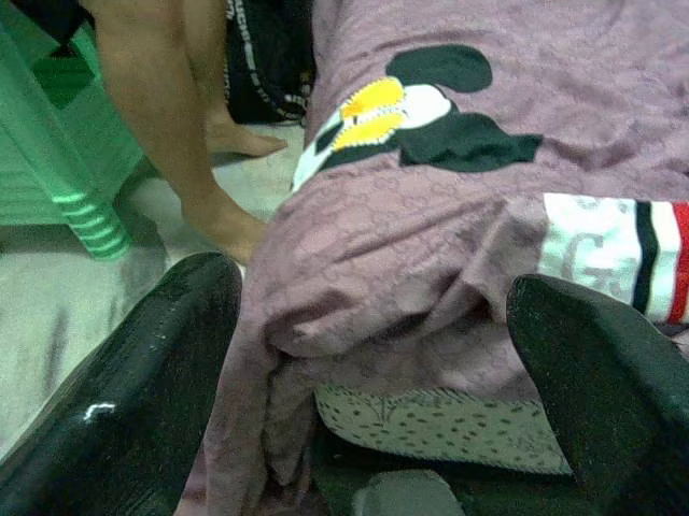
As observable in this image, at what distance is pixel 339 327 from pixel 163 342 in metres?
0.138

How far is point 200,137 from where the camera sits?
0.668 meters

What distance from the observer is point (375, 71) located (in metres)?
0.445

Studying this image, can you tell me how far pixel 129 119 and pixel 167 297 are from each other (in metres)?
0.631

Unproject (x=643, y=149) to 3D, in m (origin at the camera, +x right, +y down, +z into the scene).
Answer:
(0.192, -0.070, 0.283)

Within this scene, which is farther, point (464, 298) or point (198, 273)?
point (464, 298)

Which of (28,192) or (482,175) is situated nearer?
(482,175)

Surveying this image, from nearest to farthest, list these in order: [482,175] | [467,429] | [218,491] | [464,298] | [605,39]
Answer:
[464,298] < [482,175] < [467,429] < [218,491] < [605,39]

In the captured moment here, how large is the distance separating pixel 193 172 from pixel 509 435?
56.9cm

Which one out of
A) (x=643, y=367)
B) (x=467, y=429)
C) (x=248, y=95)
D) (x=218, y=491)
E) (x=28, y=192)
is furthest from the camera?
(x=248, y=95)

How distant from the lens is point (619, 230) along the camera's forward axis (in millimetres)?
182

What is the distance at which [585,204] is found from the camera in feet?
0.599

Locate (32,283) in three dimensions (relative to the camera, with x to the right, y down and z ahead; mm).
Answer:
(-609, 49, 849)

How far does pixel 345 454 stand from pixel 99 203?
2.165ft

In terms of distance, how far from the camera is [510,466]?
37.0cm

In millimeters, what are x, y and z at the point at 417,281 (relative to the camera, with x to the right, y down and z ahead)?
(30, 10, 190)

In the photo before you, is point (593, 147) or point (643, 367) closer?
point (643, 367)

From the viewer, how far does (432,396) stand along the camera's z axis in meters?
0.294

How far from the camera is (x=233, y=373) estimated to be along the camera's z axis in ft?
0.821

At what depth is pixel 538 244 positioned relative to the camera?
183mm

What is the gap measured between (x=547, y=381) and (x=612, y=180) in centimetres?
22.8

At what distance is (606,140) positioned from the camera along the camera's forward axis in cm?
28.7

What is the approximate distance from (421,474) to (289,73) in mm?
1035
